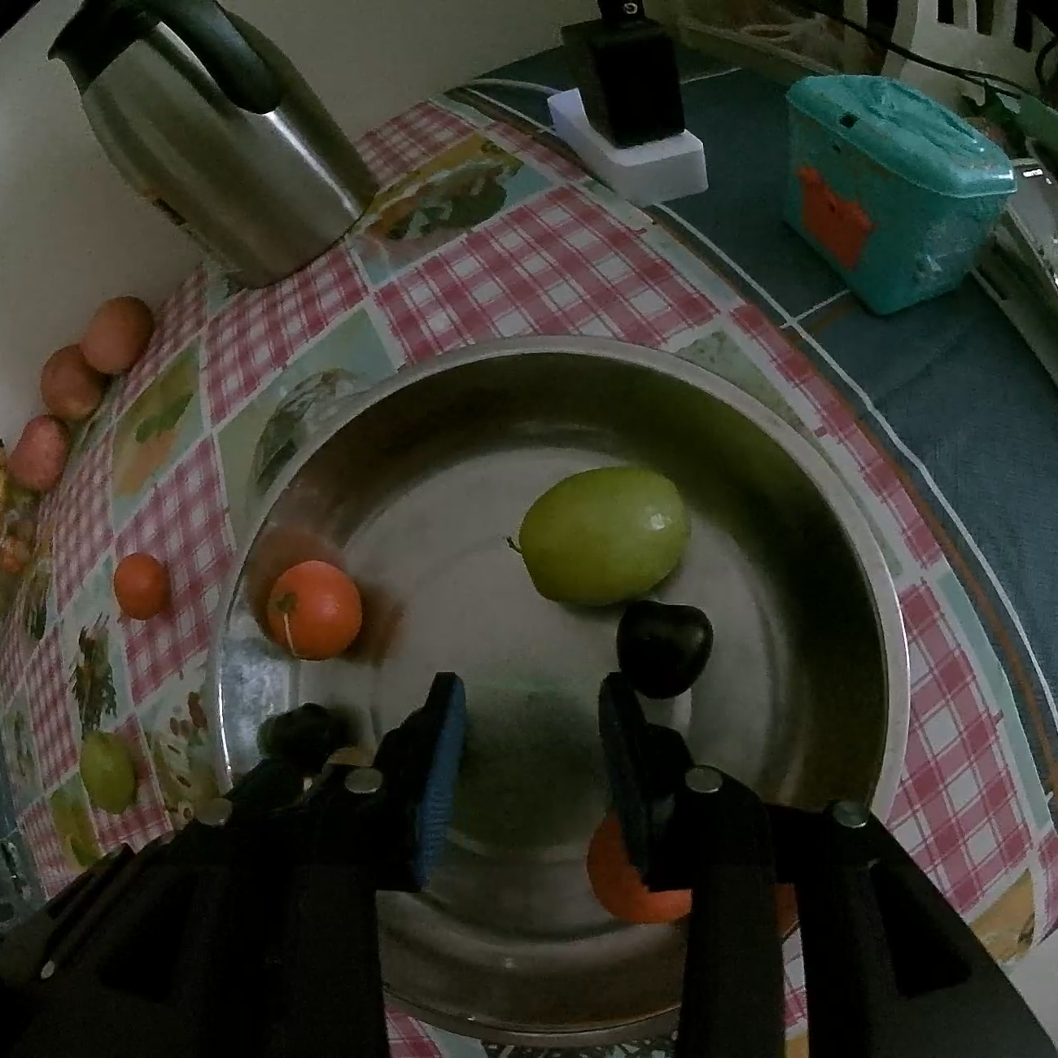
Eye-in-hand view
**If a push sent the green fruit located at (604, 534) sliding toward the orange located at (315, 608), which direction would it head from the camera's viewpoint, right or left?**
Left.

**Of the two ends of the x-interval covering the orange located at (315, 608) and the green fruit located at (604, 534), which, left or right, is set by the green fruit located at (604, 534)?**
Right.

